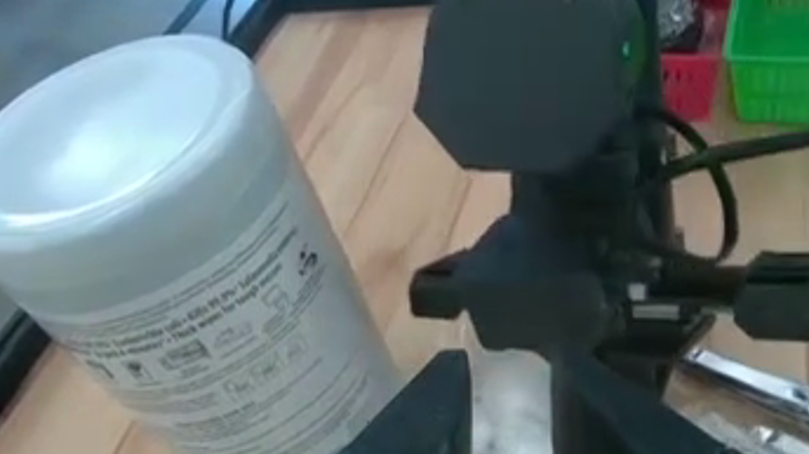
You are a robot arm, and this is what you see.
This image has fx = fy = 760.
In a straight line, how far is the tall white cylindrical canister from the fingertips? 15.3 centimeters.
